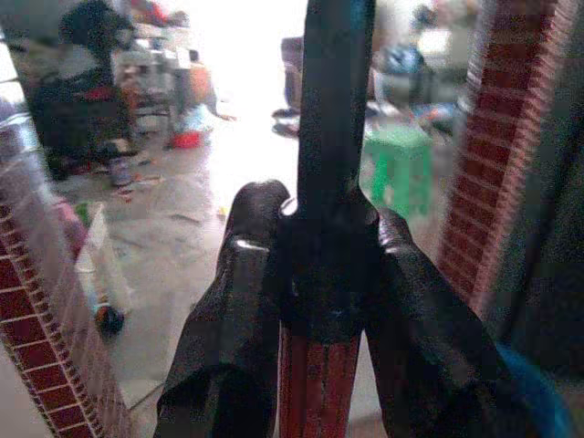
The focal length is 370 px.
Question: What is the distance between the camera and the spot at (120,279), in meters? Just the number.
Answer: 1.232

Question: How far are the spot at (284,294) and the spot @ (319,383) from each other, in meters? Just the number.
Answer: 0.030

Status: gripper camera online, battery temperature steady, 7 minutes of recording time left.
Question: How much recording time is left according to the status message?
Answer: 7 minutes

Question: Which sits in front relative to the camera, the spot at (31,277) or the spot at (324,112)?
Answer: spot at (324,112)

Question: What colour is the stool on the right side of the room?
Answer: Green

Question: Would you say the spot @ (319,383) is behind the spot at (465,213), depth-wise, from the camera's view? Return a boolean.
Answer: false

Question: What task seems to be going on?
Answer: The gripper seems to be holding a long, dark, upright object near a doorway.

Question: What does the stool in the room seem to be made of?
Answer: Plastic

